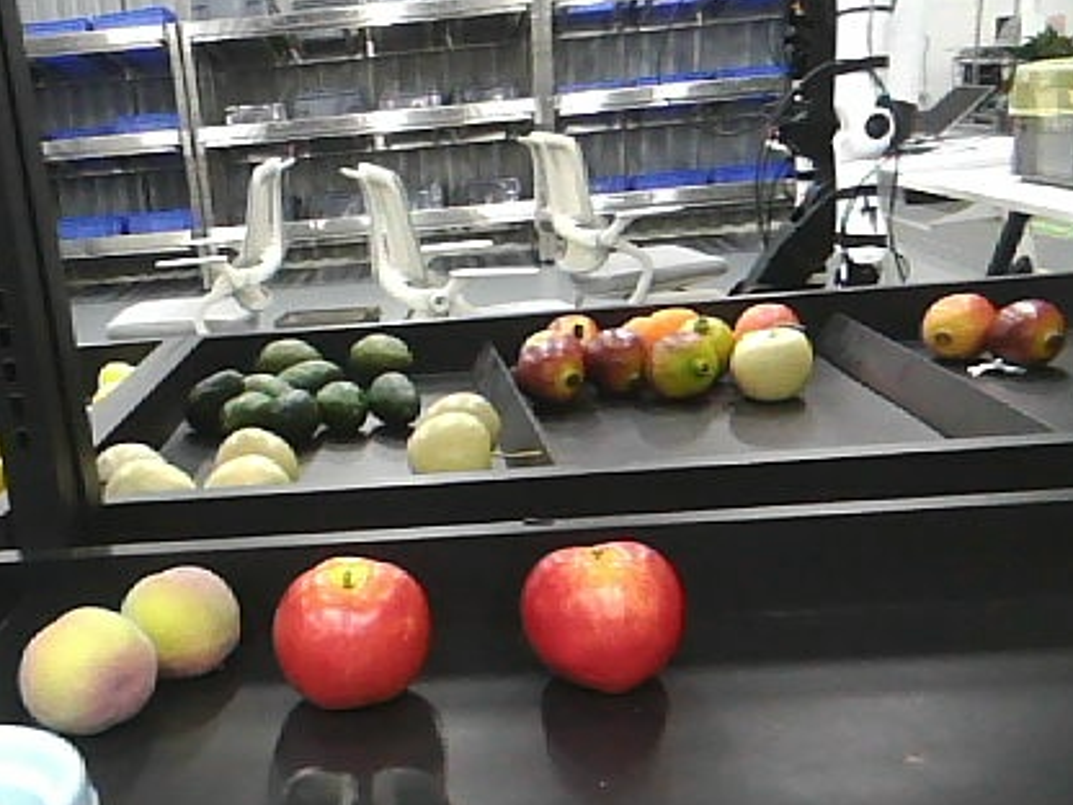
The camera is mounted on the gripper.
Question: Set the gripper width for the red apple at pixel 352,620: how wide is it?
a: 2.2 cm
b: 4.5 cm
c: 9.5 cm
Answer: c: 9.5 cm

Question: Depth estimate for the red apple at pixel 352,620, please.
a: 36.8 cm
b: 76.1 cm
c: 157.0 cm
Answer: b: 76.1 cm

